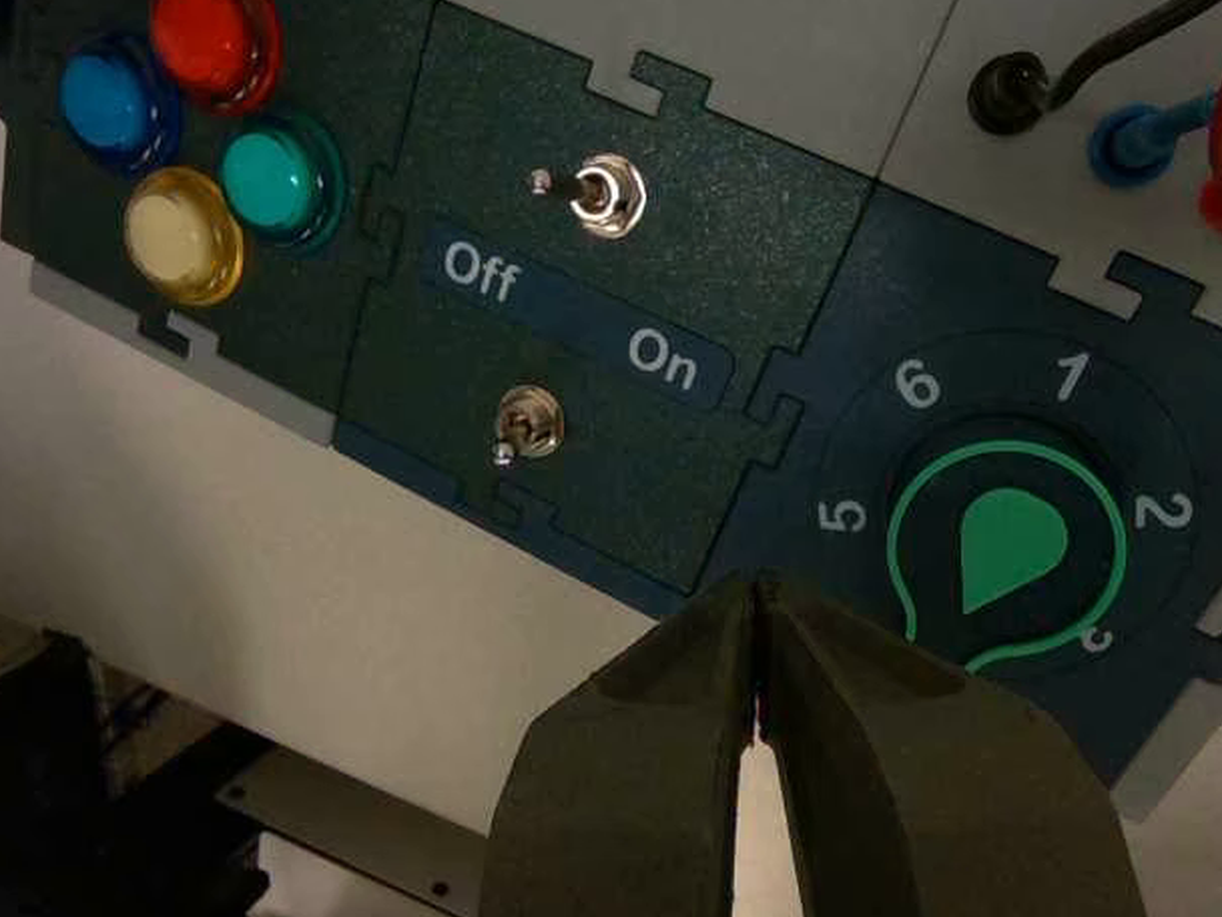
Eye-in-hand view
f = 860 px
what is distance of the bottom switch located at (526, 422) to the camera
I'd say 8 in.
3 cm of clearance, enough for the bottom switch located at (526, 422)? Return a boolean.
True
